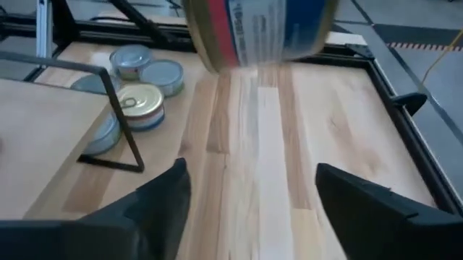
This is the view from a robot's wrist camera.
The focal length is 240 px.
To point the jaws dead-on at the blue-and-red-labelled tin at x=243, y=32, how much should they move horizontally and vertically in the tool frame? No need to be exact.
6 mm to the left / 61 mm up
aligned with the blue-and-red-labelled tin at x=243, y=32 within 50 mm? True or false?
false
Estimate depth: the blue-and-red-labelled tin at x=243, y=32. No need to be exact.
119 mm
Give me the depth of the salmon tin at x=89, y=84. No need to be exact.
403 mm
